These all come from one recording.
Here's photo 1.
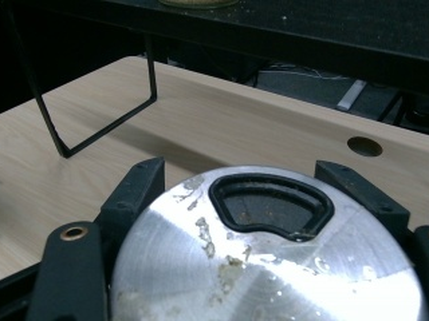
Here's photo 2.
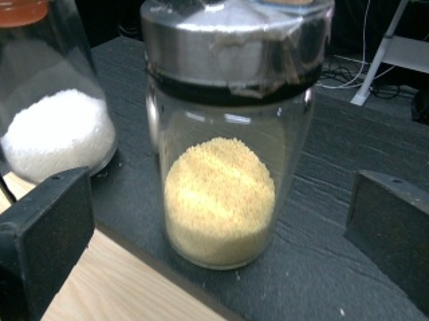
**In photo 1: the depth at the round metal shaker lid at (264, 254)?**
0.061 metres.

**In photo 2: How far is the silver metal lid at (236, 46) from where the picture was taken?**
0.067 metres.

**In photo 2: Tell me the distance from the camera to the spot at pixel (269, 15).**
0.071 metres.

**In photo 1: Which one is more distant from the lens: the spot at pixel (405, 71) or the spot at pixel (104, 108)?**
The spot at pixel (104, 108).

